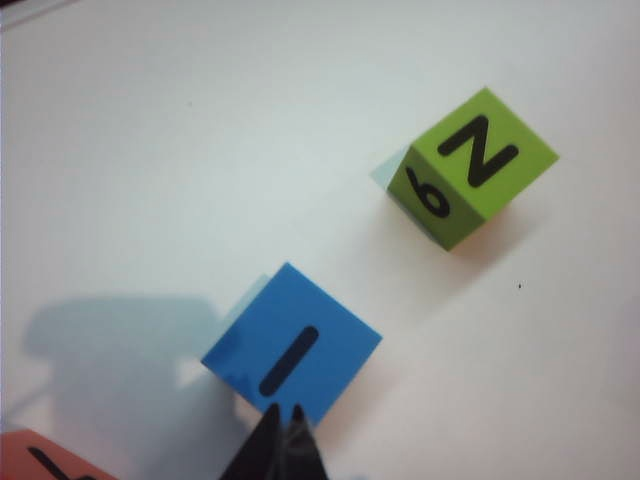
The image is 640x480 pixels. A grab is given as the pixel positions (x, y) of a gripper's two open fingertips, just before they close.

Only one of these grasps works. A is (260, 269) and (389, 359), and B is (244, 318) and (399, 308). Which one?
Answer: A

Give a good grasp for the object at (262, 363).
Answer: [[231, 302], [356, 406]]

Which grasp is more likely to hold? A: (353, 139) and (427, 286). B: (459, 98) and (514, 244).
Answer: B

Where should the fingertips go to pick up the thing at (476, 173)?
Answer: [[425, 111], [501, 253]]

